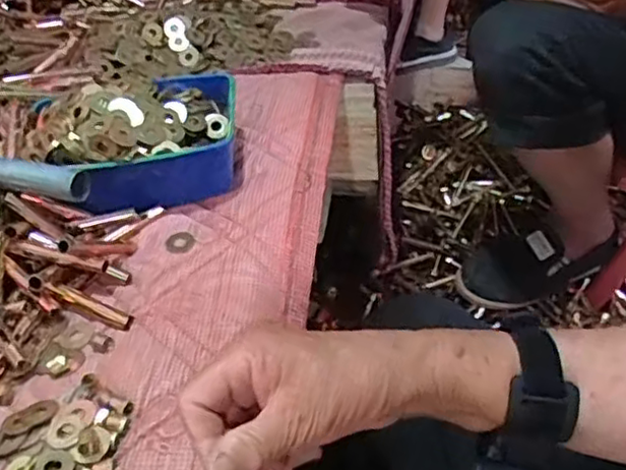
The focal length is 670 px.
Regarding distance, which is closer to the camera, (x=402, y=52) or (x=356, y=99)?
(x=356, y=99)

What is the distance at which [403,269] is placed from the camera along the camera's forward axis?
1128mm

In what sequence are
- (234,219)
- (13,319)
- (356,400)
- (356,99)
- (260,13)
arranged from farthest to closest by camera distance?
1. (260,13)
2. (356,99)
3. (234,219)
4. (13,319)
5. (356,400)

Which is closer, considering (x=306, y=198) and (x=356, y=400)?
(x=356, y=400)

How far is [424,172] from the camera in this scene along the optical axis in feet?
3.934

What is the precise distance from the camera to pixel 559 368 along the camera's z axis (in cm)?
35.4

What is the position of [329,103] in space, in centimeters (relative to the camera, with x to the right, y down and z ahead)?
(1.9, -14.8, 75.6)

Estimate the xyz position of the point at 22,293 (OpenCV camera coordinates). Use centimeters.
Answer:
(-22.6, 4.6, 52.2)

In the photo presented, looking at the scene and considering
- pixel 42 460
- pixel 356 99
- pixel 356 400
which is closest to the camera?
pixel 356 400

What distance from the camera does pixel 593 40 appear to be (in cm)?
74.9

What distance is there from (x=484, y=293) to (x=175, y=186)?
24.22 inches

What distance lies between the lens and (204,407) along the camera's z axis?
0.336m

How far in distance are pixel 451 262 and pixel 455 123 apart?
0.290 meters

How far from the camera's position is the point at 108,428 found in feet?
1.412

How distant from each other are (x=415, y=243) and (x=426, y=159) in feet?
0.549

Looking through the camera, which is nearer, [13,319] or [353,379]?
[353,379]

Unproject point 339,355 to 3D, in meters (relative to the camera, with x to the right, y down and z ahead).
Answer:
(0.014, 0.062, 0.344)

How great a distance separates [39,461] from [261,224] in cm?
26.1

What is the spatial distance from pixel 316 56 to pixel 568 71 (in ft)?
0.972

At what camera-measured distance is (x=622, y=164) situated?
3.413 feet

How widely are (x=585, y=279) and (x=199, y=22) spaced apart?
0.725 metres

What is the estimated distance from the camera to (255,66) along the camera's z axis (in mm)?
812

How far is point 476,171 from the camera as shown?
117.0 cm
